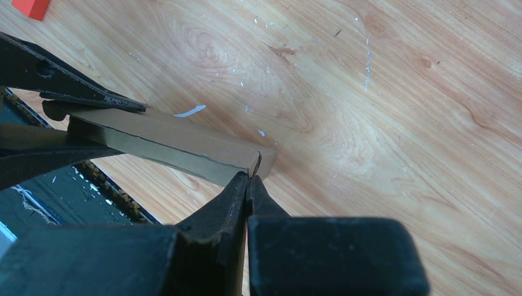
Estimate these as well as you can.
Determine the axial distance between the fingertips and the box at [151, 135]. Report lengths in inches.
About 1.1 inches.
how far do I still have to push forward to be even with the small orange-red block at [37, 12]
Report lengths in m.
Looks like 0.188 meters.
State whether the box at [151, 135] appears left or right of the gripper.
Left, judging by the image.
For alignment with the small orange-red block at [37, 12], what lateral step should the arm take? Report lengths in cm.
Looks like 21.6 centimeters to the left.
